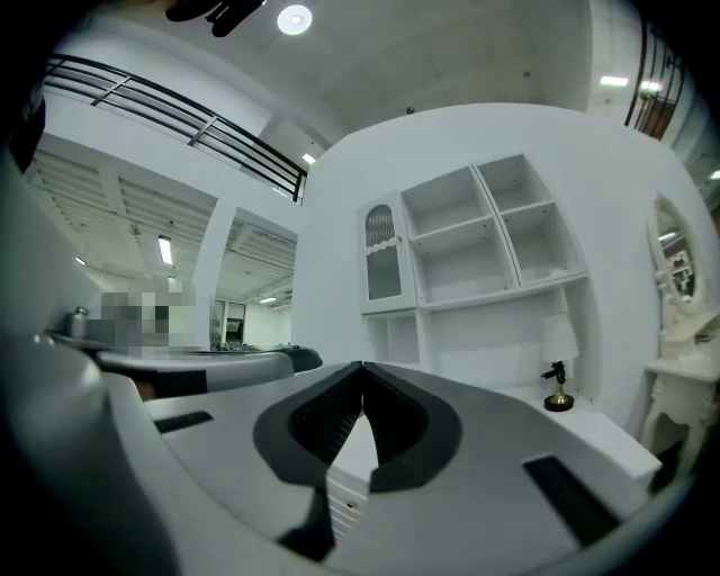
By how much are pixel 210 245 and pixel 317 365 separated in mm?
1379

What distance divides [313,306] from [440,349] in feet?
3.719

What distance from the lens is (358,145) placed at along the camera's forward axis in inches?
70.47

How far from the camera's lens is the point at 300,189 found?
2.526 meters

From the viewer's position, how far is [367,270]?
0.880m

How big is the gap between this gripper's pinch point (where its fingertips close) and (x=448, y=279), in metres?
0.887

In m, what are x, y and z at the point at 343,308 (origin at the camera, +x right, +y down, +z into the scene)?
(-0.132, 0.199, 1.298)

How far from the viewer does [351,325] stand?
4.001 ft

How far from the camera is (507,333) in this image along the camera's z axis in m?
0.641

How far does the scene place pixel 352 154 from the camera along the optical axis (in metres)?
1.803

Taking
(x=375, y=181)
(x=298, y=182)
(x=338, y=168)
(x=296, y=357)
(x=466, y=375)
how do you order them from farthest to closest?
(x=298, y=182), (x=338, y=168), (x=375, y=181), (x=296, y=357), (x=466, y=375)

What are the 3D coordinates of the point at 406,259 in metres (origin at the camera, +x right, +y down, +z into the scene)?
(0.209, -0.108, 0.756)

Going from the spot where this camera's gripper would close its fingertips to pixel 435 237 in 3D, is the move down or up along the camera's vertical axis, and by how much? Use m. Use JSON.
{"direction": "up", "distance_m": 0.265}

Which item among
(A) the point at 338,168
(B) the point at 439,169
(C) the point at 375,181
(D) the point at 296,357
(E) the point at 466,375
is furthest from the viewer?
(A) the point at 338,168

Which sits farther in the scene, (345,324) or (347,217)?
(347,217)

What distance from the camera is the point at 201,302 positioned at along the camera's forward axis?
3.595 ft

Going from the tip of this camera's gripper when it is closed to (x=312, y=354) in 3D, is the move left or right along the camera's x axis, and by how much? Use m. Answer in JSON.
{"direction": "left", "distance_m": 0.299}

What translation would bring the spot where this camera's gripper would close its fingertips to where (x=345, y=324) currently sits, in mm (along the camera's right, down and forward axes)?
(-104, 259, 1145)

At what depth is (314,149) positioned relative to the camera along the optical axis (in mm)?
3390

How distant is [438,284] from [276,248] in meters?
2.566

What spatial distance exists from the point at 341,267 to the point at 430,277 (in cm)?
75.6

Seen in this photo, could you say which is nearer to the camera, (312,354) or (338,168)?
(312,354)

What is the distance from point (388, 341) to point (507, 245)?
0.773 metres

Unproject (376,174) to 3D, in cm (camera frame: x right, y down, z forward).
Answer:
(14.4, -100.6, 142.9)

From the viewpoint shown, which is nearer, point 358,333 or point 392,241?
point 392,241

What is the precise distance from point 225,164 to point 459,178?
2213 millimetres

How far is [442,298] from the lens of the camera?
2.786 ft
